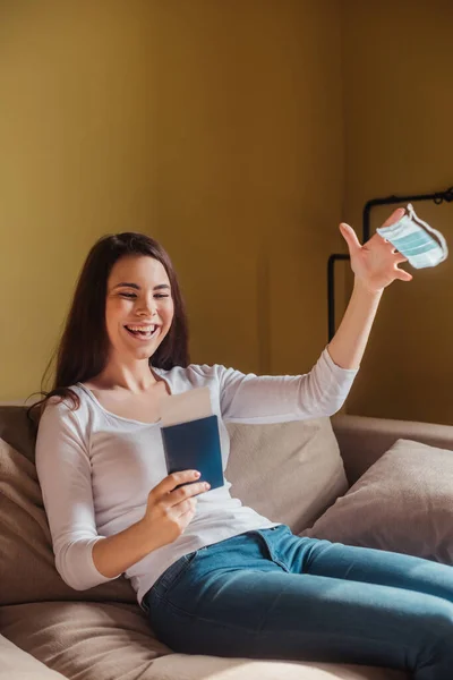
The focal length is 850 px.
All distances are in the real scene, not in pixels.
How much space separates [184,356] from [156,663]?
0.81 m

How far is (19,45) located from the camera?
2248mm

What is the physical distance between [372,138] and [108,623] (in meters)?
2.32

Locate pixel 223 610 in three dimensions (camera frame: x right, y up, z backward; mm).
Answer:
(-5, -467, -1468)

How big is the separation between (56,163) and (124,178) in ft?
0.83

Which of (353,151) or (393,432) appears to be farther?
(353,151)

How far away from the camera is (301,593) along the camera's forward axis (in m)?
1.46

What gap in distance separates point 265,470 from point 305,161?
150 centimetres

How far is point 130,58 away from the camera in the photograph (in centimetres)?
257

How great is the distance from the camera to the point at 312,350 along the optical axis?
3.30 m

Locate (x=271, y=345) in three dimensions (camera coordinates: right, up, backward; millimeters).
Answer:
(164, -19, -3117)

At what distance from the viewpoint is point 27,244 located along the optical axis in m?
2.30

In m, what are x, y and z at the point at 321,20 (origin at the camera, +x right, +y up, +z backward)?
(0.37, 1.25, -3.31)

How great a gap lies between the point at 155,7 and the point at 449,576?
1929 mm

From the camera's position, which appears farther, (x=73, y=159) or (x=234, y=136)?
(x=234, y=136)

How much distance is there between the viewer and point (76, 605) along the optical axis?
1.68 meters

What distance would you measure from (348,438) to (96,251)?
1.02m

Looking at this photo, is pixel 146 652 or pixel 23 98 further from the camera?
pixel 23 98

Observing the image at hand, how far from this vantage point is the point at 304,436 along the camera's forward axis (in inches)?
90.7

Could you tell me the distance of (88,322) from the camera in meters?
1.84

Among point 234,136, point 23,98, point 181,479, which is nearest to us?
point 181,479

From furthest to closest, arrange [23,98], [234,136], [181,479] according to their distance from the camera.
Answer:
[234,136]
[23,98]
[181,479]

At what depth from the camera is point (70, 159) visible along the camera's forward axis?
2.40 metres
